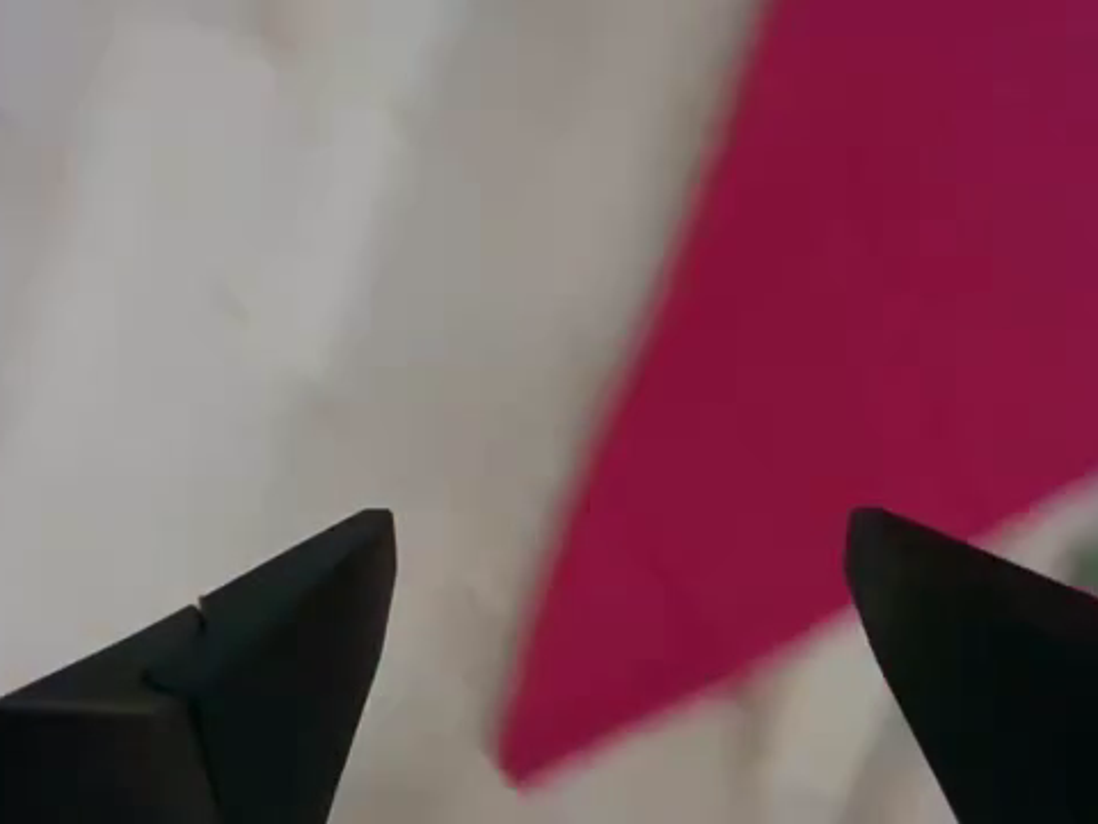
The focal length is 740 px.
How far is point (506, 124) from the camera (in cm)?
24.9
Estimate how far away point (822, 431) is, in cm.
26.3
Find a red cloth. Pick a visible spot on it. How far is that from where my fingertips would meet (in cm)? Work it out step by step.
Where the fingertips would meet: pixel (627, 549), depth ≈ 11.0 cm
Red cloth: pixel (977, 287), depth ≈ 26.3 cm
Forward = object depth − fingertip depth = 26.3 − 11.0 = 15.3 cm
Right of the fingertips ≈ 13.9 cm
Down from the fingertips ≈ -6.6 cm
Straight-line distance = √(forward² + right² + down²) = √(15.3² + 13.9² + (-6.6)²) = 21.7 cm
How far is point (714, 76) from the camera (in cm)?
25.3
